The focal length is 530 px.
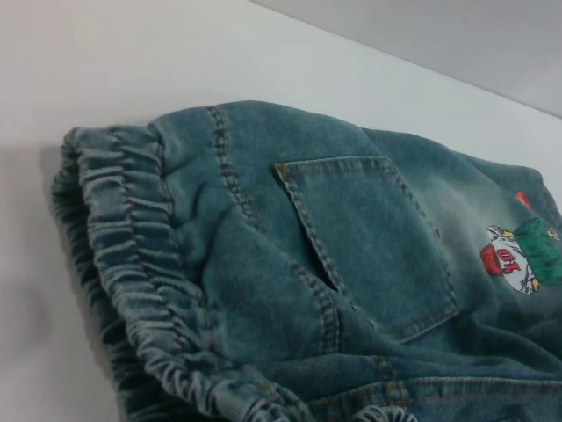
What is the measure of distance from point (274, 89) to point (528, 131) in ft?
1.304

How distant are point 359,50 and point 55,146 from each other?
12.04 inches

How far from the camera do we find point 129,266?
213 millimetres

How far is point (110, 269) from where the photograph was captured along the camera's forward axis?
21.0cm

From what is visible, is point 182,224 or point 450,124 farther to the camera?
point 450,124

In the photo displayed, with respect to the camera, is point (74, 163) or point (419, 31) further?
point (419, 31)

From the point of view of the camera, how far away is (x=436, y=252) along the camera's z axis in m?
0.358

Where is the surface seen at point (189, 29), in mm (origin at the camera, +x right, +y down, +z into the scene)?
(-55, -117, 342)

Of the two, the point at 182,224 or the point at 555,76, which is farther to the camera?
the point at 555,76

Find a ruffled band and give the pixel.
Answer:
(133, 229)

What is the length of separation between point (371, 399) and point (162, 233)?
11.1 cm

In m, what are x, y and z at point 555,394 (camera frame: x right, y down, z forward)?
(0.149, 0.096, 0.287)

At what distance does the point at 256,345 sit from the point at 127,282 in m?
0.058

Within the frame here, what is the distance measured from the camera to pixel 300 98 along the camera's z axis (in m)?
0.379

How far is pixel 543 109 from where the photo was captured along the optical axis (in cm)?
68.7

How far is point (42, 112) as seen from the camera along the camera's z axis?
247mm

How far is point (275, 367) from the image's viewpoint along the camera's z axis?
0.725 ft

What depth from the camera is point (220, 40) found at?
14.04 inches
